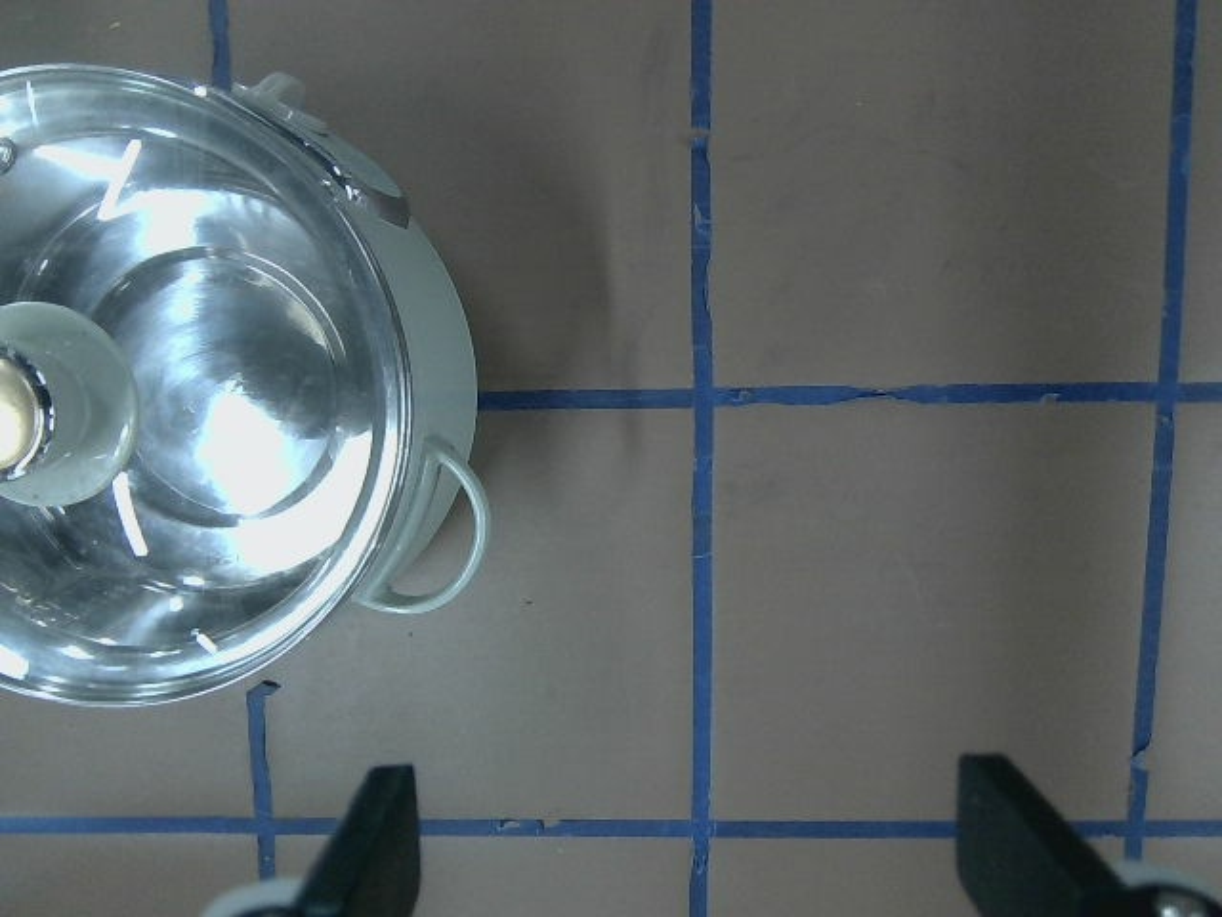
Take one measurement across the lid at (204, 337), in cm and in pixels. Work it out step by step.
True span: about 22.9 cm
Endpoints: (204, 90), (204, 688)
Span in the image = 688 - 90 = 598 px
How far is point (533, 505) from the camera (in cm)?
46.8
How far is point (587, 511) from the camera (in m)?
0.467
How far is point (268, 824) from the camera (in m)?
0.495
